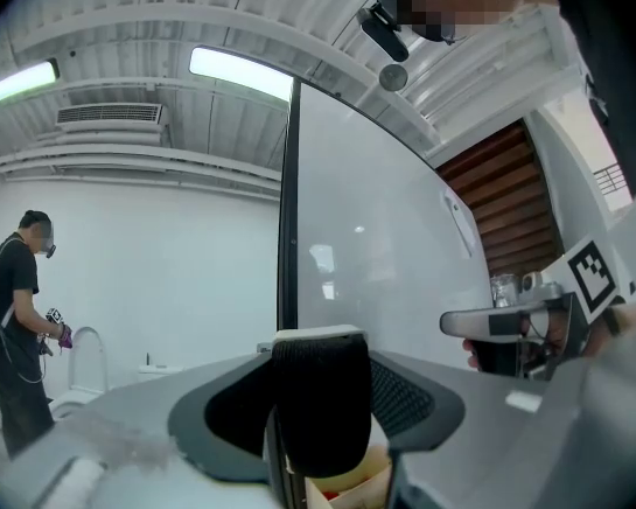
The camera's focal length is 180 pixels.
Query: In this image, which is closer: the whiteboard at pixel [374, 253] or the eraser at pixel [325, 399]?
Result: eraser
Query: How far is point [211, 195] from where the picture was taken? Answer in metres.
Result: 1.813
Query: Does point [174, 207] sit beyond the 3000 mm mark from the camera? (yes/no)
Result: no
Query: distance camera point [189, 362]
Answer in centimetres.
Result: 126.2
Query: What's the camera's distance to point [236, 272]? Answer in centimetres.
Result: 174.3
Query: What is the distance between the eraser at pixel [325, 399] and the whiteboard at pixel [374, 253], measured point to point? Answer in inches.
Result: 8.8
